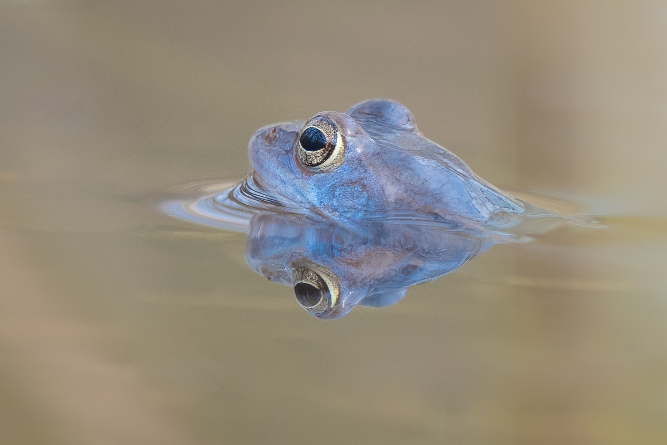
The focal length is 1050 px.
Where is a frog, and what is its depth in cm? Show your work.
Position in the image: (374, 173)
Opposite edges: (249, 152), (570, 219)
Span in the image = sqrt((570 - 249)**2 + (219 - 152)**2) = 328 px
True span ~ 4.2 cm
Distance from the camera = focal length * true span / span in the image = 1050 * 4.2 / 328 = 13.4 cm
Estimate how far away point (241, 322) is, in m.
0.099
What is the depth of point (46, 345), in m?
0.094
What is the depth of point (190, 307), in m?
0.101
